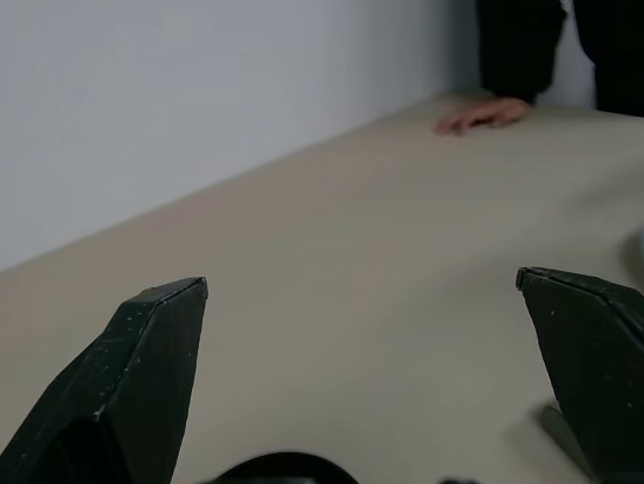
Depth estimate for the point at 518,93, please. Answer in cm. It's roughly 83.2 centimetres from the lens.
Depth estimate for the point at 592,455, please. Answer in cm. It's roughly 8.0 centimetres from the lens.
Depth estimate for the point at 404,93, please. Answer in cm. It's roughly 89.4 centimetres from the lens.
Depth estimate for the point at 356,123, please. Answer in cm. It's roughly 85.8 centimetres from the lens.
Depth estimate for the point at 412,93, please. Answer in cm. It's roughly 90.3 centimetres from the lens.
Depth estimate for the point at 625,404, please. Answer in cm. It's roughly 7.1 centimetres from the lens.
